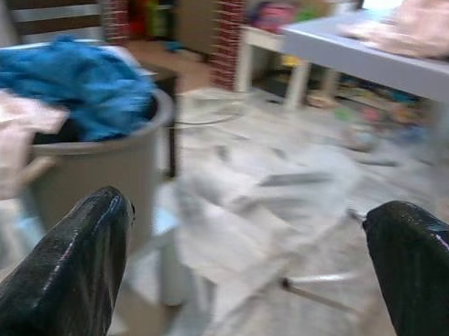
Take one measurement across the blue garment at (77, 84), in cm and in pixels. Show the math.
Real size ≈ 22.5 cm
Edge pixels: (15, 49), (144, 122)
Size in pixels = √((144 − 15)² + (122 − 49)²) = 148 px
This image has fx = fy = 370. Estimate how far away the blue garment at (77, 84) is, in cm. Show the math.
Depth = focal length × real size / size in pixels = 370 × 22.5 / 148 = 56.2 cm
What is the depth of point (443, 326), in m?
0.069
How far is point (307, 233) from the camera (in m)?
1.313
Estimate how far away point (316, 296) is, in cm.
109.2
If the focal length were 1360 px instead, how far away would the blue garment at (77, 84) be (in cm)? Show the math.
Depth = focal length × real size / size in pixels = 1360 × 22.5 / 148 = 206.8 cm
